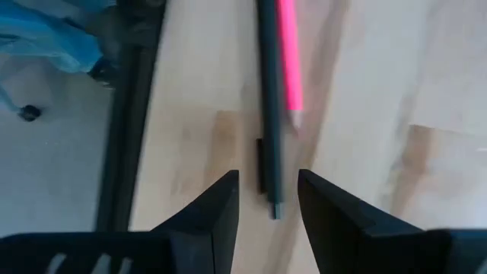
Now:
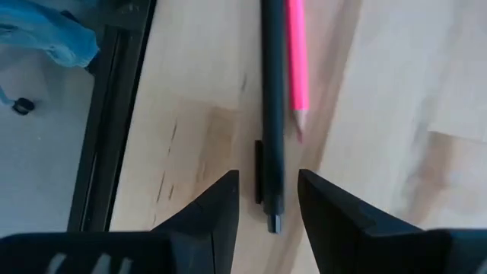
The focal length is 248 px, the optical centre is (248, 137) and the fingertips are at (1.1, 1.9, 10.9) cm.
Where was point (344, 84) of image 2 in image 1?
[333, 85]
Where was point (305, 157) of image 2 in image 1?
[301, 153]
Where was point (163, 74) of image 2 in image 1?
[172, 83]
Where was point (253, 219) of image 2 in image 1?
[256, 210]
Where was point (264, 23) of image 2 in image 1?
[260, 33]
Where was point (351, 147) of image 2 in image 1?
[342, 142]
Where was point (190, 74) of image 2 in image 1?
[196, 82]
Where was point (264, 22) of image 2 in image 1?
[260, 32]
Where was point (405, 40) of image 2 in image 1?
[388, 42]
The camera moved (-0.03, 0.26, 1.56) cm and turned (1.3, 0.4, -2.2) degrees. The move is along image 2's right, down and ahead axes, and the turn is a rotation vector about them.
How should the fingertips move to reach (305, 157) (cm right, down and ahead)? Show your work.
In image 1: (301, 153)
Lens distortion: small
Corrected for the turn = (301, 153) rotated by (-1.3, -0.4, 2.2) degrees = (299, 161)
Disparity in x = 299 − 305 = -6 px, too small to triangulate
Depth by eye ≈ 11.7 cm
Right of the camera = (x − centre x) × depth / focal length = (305 − 248) × 11.7 / 248 = 2.7 cm
Down from the camera = (y − centre y) × depth / focal length = (157 − 137) × 11.7 / 248 = 0.9 cm
From the fingertips = (right, down, depth) − fingertips = (2.7, 0.9, 11.7) − (1.1, 1.9, 10.9) = (1.6, -1.0, 0.8) cm
Between the fingers? maybe
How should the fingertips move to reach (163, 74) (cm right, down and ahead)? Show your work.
In image 1: (172, 83)
Lens distortion: small
Corrected for the turn = (172, 83) rotated by (-1.3, -0.4, 2.2) degrees = (172, 86)
Disparity in y = 86 − 74 = 12 px
Pixels from centre = 86 − 137 = -51 px
Depth = (focal length × move down − pixels from centre × move ahead) / disparity = (248 × 0.26 − (-51) × 1.56) / 12 = (64.48 − (-79.56)) / 12 = 144.04 / 12 = 12.0 cm
Right of the camera = (x − centre x) × depth / focal length = (163 − 248) × 12.0 / 248 = -4.1 cm
Down from the camera = (y − centre y) × depth / focal length = (74 − 137) × 12.0 / 248 = -3.0 cm
From the fingertips = (right, down, depth) − fingertips = (-4.1, -3.0, 12.0) − (1.1, 1.9, 10.9) = (-5.2, -4.9, 1.1) cm
Between the fingers? no
